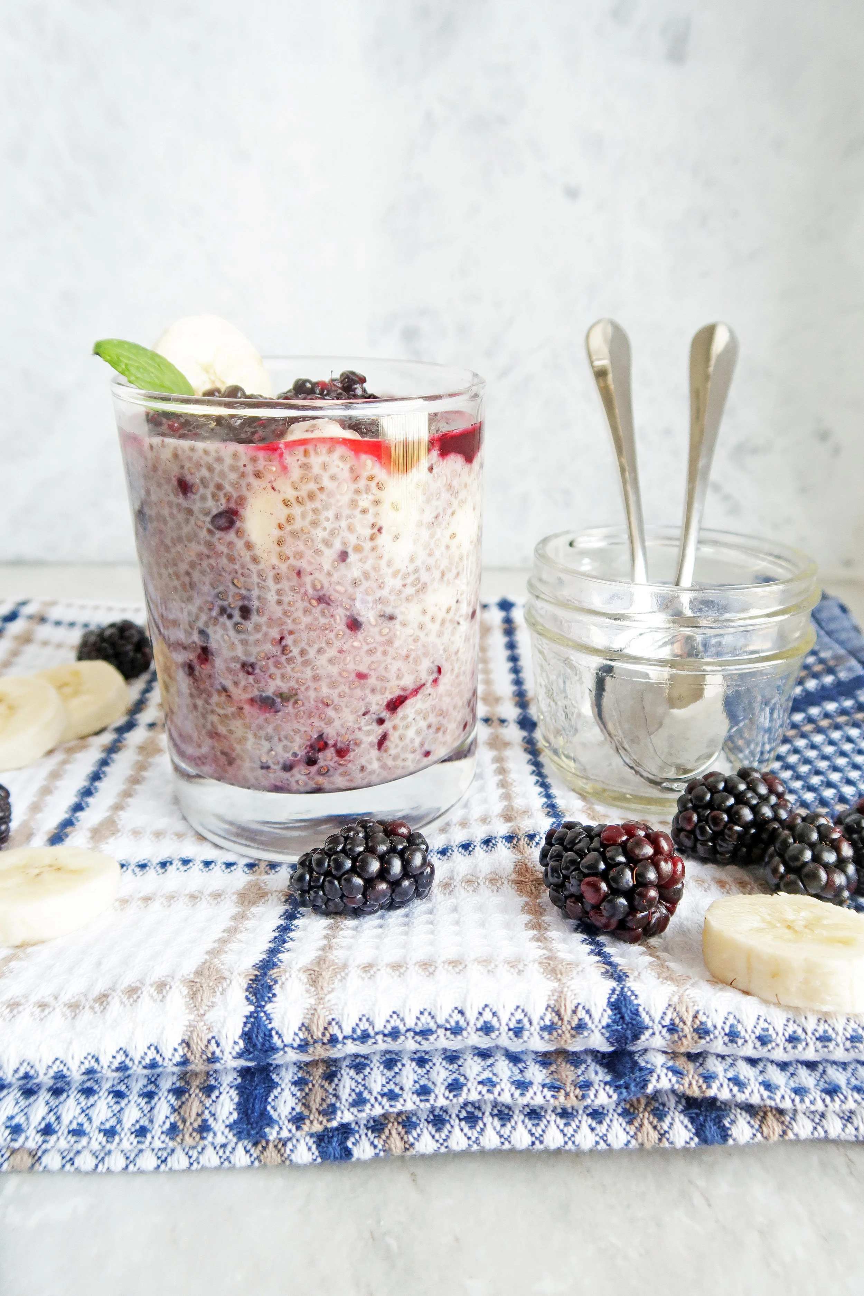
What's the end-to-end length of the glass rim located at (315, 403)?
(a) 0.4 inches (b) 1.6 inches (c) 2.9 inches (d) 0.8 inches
(c) 2.9 inches
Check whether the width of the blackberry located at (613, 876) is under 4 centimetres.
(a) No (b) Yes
(b) Yes
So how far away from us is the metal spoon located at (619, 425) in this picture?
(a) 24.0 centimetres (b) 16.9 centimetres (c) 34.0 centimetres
(c) 34.0 centimetres
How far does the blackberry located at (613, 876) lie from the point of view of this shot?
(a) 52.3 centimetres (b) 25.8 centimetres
(b) 25.8 centimetres
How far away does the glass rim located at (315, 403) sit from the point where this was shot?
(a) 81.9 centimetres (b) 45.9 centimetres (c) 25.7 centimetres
(c) 25.7 centimetres
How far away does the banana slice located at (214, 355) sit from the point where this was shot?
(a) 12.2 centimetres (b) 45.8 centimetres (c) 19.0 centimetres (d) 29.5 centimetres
(d) 29.5 centimetres
